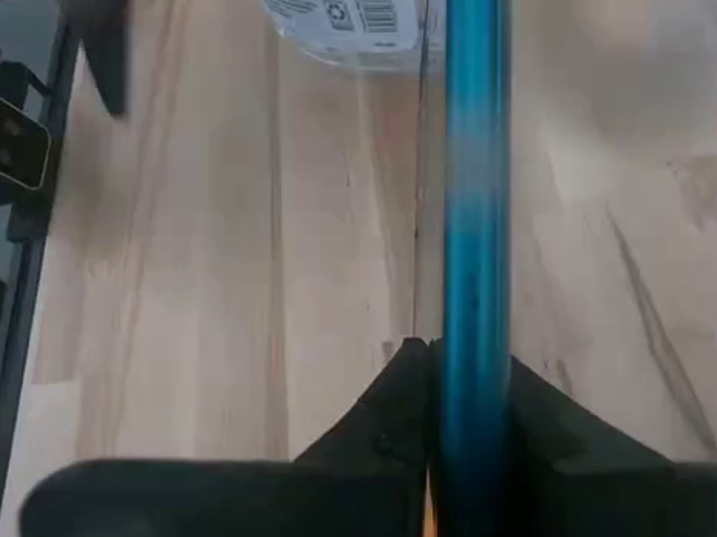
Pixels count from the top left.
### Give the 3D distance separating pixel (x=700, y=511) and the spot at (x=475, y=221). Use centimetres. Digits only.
4.1

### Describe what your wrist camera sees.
A shiny blue, tube-like object runs vertically through the view, close to the camera and in front of the dark gripper. Behind it is a pale wooden surface with visible grain, and a clear plastic item with a white barcode label sits at the top. Dark equipment is partly visible along the left edge.

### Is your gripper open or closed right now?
It looks closed or nearly closed

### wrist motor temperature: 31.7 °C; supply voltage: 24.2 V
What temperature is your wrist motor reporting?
My wrist motor is reporting 31.7 °C.

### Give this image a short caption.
Blue tube-like object above a wooden surface

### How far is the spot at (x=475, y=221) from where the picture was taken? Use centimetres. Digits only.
6.5

